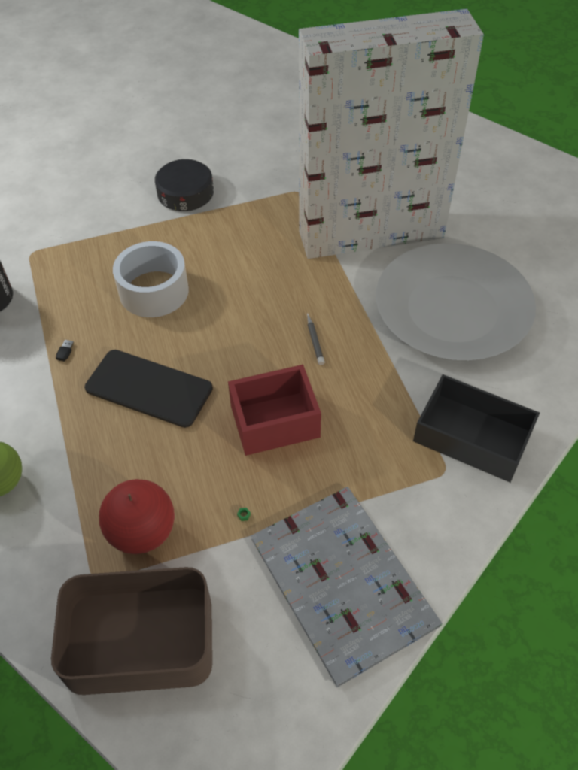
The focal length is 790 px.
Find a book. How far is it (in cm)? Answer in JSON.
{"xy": [345, 585], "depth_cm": 81.2}
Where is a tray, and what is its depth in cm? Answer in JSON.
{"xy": [476, 427], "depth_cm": 93.2}
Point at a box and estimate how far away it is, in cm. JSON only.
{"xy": [382, 128], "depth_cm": 95.6}
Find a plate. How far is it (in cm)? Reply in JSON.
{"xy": [455, 301], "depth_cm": 105.1}
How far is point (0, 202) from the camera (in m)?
1.187
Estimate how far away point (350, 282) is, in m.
1.080
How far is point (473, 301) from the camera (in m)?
1.050
